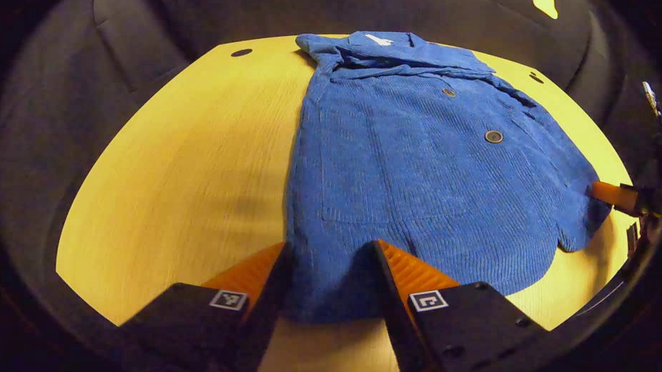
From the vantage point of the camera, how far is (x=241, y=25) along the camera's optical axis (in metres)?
0.448

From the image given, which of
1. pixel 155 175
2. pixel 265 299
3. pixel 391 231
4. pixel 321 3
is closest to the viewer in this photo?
pixel 265 299

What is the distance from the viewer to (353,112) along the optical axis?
241mm

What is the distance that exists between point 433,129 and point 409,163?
0.222 ft

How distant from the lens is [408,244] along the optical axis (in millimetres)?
149

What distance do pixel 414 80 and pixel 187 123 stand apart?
1.089ft

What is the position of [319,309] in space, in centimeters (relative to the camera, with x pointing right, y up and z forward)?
(-0.7, -8.8, 12.3)

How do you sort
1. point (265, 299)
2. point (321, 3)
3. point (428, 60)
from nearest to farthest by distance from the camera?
point (265, 299), point (428, 60), point (321, 3)

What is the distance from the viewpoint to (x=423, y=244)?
0.483 feet

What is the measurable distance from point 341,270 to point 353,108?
196 mm

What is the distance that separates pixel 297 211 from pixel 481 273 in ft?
0.482

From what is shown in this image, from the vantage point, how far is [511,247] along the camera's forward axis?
0.132m

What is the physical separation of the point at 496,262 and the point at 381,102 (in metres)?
0.228

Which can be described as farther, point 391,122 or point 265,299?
point 391,122

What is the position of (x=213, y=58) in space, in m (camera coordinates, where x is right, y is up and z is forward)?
(-0.285, 0.340, 0.413)

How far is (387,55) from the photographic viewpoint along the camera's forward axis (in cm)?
28.4

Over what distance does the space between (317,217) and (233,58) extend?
0.460 metres

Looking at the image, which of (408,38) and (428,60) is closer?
(428,60)

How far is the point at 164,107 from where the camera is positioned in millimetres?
290

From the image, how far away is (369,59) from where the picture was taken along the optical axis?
294mm

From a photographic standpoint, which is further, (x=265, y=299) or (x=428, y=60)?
(x=428, y=60)

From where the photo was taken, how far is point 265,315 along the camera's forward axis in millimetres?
84

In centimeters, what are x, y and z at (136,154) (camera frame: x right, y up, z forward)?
(-26.4, 4.0, 22.2)
